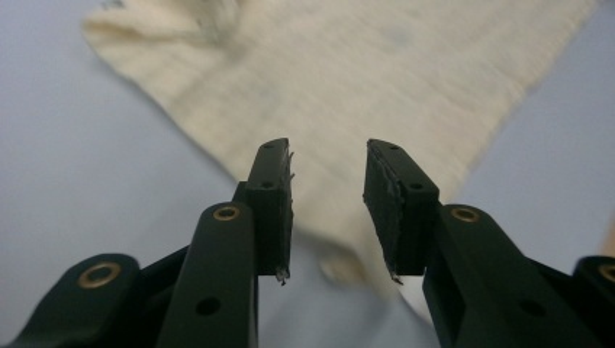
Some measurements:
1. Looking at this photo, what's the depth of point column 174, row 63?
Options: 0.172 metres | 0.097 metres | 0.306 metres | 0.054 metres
0.172 metres
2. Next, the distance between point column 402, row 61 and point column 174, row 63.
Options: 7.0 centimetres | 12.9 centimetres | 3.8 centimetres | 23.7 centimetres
12.9 centimetres
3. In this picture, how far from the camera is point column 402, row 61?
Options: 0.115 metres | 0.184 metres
0.184 metres
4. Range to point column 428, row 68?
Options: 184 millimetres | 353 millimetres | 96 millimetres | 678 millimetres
184 millimetres
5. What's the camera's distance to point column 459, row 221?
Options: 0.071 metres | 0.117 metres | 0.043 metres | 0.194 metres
0.071 metres
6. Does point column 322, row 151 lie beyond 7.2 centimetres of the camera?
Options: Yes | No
Yes
